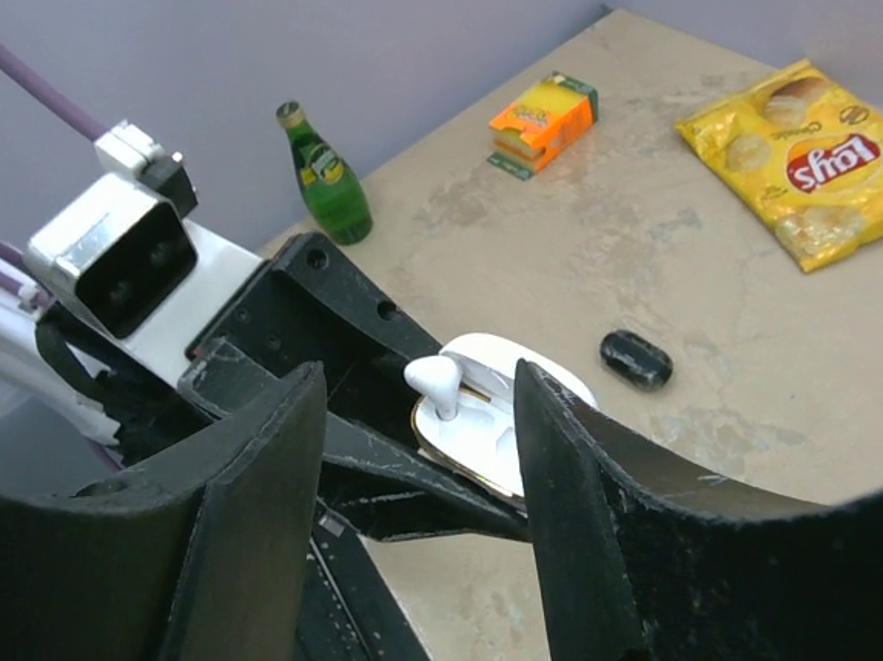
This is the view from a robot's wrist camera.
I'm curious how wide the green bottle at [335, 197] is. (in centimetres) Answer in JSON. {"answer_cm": 5.6}
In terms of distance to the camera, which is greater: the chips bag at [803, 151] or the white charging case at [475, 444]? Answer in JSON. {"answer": "chips bag"}
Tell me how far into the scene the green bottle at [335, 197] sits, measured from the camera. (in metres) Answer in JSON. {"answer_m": 0.688}
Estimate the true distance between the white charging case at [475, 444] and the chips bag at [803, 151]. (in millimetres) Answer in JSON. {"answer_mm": 595}
